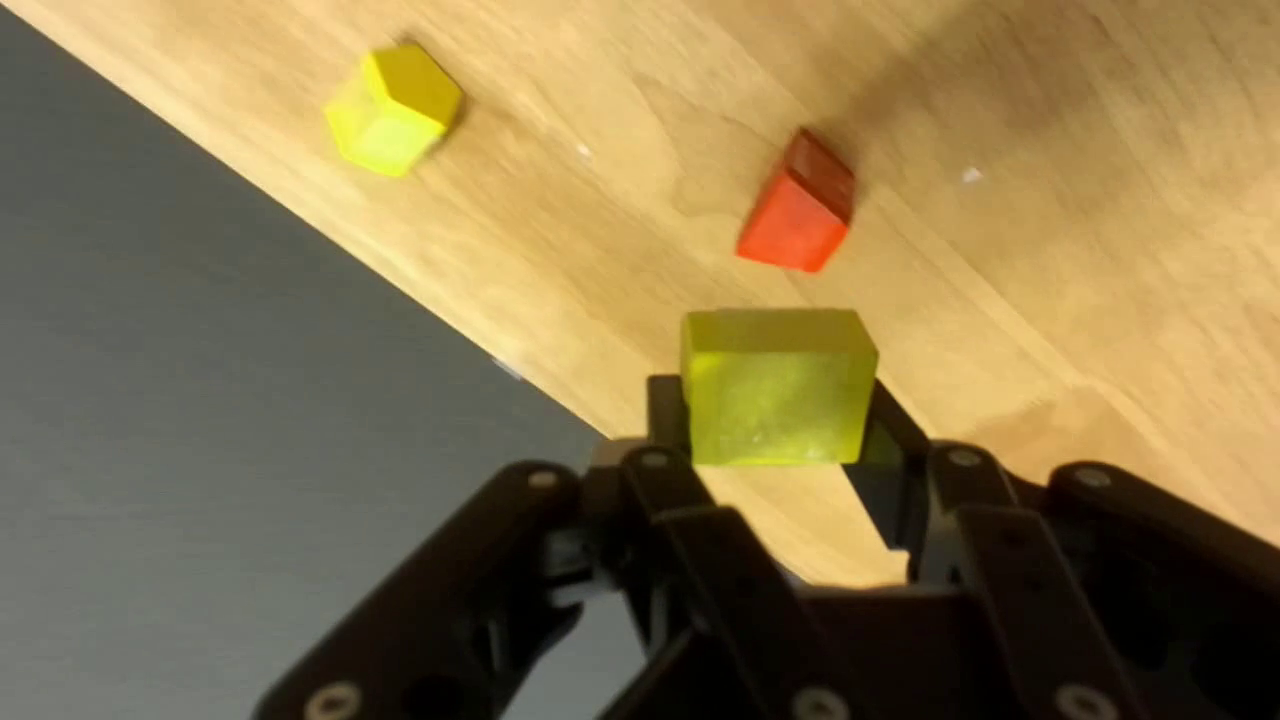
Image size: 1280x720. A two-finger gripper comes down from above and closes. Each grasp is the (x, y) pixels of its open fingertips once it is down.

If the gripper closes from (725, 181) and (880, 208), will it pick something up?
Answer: Yes

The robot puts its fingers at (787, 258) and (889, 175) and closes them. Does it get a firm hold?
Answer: Yes

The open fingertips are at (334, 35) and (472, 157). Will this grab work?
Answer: Yes

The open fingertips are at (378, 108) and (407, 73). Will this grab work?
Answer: No

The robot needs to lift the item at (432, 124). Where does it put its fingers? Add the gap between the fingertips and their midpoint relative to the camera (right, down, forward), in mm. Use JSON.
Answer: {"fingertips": [[344, 45], [458, 154]], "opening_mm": 61, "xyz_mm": [-102, -112, 312]}

